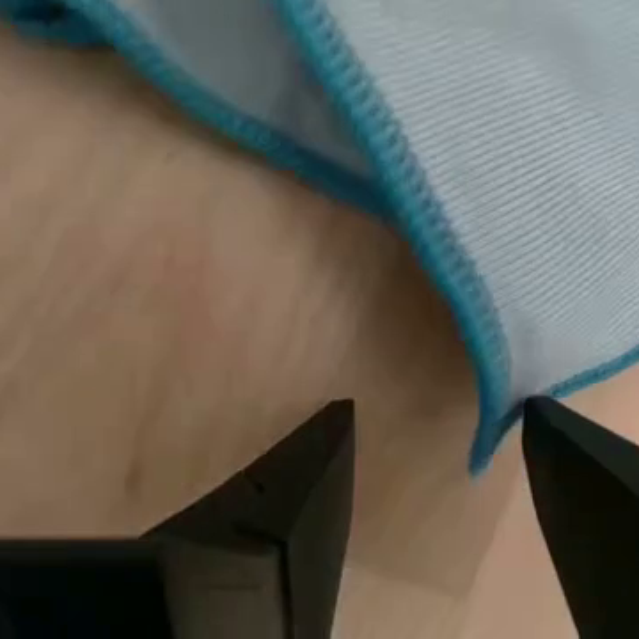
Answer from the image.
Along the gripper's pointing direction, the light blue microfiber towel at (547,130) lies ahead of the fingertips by 0.7 in.
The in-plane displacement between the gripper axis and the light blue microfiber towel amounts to 0.8 in to the right and 2.0 in up.
